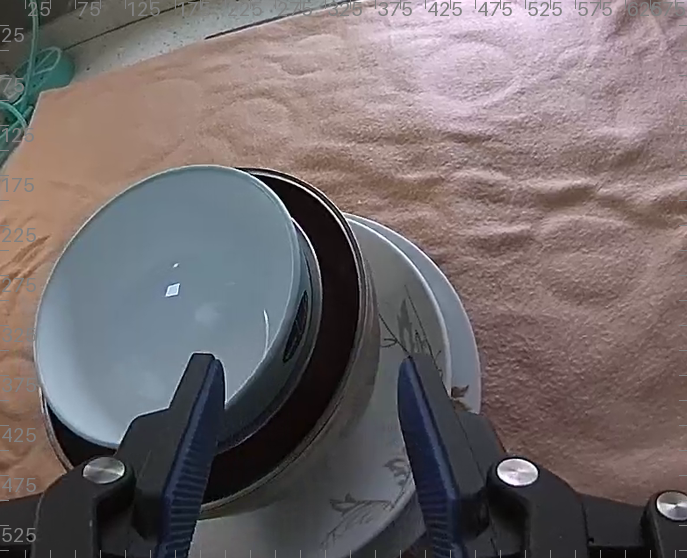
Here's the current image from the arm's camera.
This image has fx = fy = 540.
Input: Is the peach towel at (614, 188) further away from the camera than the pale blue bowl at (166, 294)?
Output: Yes.
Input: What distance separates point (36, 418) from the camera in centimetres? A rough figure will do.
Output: Approx. 32 centimetres.
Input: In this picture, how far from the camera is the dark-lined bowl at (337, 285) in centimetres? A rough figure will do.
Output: Approx. 18 centimetres.
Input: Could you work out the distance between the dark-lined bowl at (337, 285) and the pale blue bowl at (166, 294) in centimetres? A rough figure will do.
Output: Approx. 6 centimetres.
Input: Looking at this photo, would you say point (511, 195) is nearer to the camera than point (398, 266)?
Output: No.
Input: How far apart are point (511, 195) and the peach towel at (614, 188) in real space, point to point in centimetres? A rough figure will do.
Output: Approx. 6 centimetres.
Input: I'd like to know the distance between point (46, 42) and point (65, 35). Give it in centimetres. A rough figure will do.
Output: Approx. 4 centimetres.
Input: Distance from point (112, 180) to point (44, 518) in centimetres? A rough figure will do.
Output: Approx. 38 centimetres.
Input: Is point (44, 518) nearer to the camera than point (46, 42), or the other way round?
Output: Point (44, 518).
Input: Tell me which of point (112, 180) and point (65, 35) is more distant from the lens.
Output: Point (65, 35).
